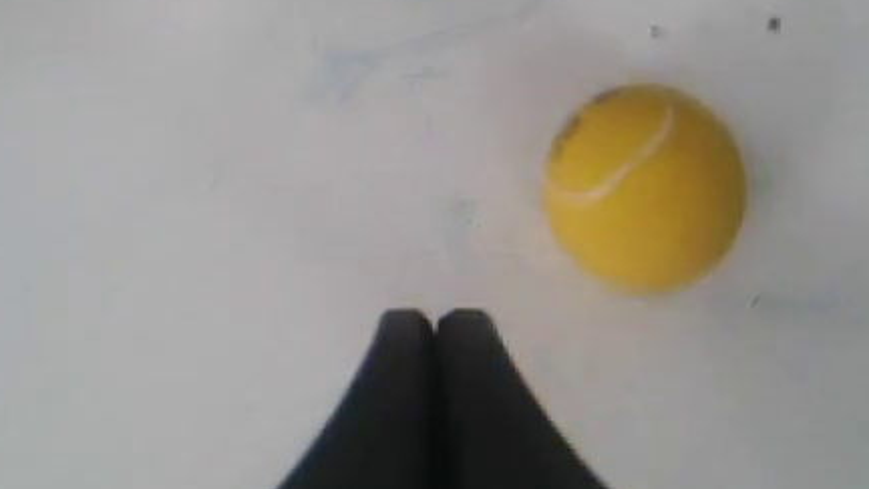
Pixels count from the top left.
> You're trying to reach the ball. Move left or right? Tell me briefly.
right
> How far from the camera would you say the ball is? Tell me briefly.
Roughly 10.8 inches from the viewpoint.
